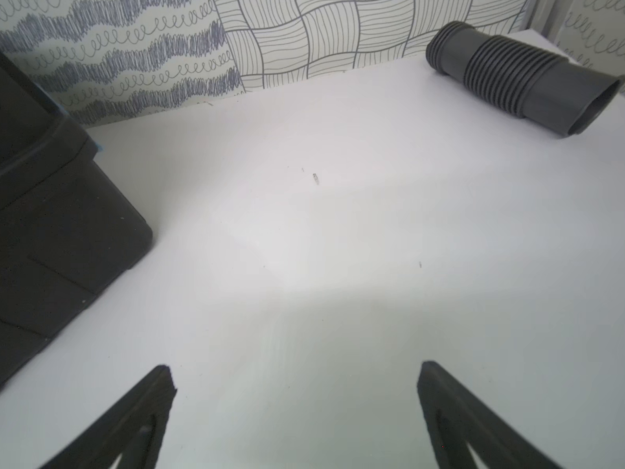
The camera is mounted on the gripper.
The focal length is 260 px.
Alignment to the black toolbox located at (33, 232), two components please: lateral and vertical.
16.4 cm left / 1.3 cm up
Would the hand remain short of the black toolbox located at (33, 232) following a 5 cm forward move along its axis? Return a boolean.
true
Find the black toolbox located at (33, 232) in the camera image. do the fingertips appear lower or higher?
lower
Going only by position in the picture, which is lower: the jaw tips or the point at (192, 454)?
the point at (192, 454)
